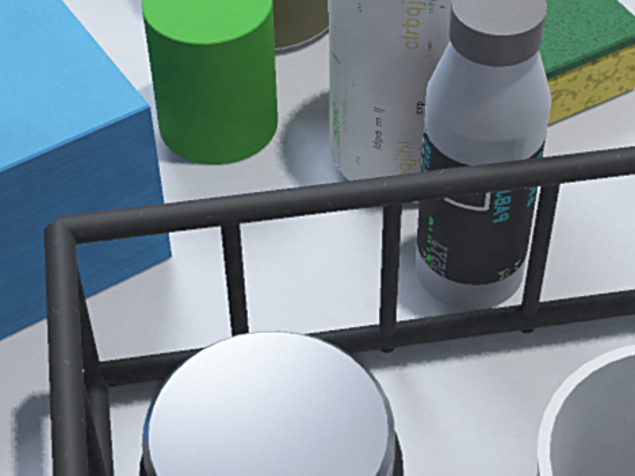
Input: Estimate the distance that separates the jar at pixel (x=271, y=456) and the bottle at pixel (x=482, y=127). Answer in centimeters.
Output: My estimate is 14.4 cm.
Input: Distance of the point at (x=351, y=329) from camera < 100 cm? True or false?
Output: true
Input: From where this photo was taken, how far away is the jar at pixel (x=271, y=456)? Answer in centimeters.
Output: It's about 35.3 cm away.
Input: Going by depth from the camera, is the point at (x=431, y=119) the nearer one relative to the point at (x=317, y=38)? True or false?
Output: true
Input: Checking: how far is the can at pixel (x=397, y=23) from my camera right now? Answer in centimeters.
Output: Close to 47.4 cm.
